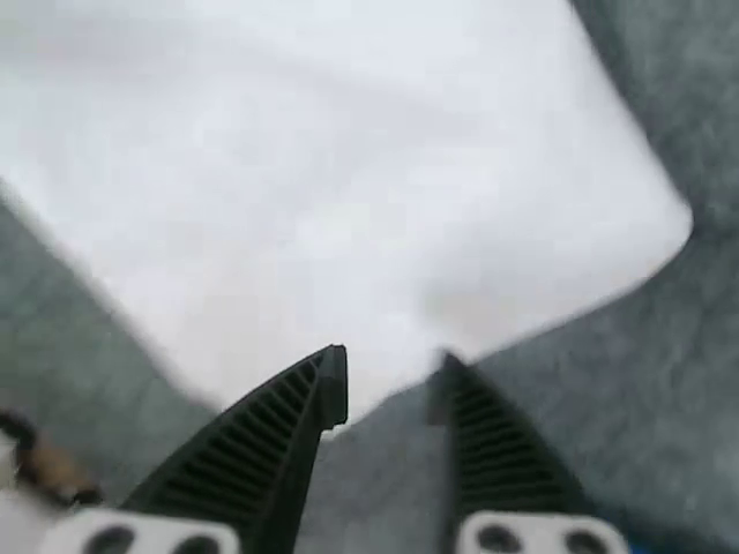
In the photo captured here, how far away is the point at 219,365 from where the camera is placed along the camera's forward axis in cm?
18.8

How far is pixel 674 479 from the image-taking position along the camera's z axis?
0.616ft

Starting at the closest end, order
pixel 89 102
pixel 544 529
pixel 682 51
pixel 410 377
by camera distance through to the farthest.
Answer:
pixel 544 529 < pixel 682 51 < pixel 89 102 < pixel 410 377

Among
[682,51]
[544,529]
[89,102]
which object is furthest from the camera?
[89,102]

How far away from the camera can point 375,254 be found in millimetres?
160

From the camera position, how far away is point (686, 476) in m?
0.19

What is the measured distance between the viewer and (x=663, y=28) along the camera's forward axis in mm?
123

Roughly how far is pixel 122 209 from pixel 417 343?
0.10 m

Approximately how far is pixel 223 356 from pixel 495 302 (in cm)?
9.7

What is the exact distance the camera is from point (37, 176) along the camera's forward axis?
0.16 m

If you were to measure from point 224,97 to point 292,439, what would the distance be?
0.312 ft

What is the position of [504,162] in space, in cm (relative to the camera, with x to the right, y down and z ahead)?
(3.4, -3.1, 14.2)

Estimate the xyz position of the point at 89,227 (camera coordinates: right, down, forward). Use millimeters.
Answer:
(-94, -16, 168)

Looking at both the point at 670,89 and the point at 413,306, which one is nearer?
the point at 670,89

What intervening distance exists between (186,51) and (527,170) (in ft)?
0.32

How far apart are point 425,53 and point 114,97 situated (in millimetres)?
87

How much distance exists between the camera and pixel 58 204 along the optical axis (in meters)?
0.17

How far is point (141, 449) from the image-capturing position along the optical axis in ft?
0.69

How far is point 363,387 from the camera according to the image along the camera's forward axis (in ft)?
0.61

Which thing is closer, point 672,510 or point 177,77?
point 177,77

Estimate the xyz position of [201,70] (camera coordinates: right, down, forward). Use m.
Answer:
(-0.048, -0.055, 0.140)

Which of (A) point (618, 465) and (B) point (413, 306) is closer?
(B) point (413, 306)

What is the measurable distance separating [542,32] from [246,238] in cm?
10.0
